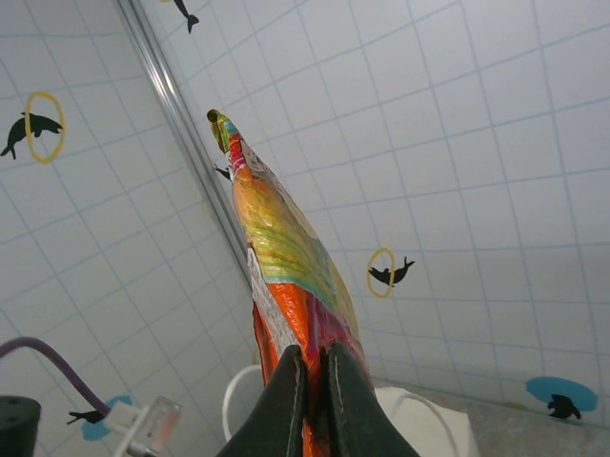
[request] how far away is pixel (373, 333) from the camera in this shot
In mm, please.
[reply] about 736mm
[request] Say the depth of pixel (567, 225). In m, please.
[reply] about 0.446m
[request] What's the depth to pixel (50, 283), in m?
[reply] about 0.582m
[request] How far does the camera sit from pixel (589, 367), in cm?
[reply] about 50.8cm
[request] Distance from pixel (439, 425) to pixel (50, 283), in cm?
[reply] about 58.9cm
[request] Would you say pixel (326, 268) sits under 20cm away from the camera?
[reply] yes
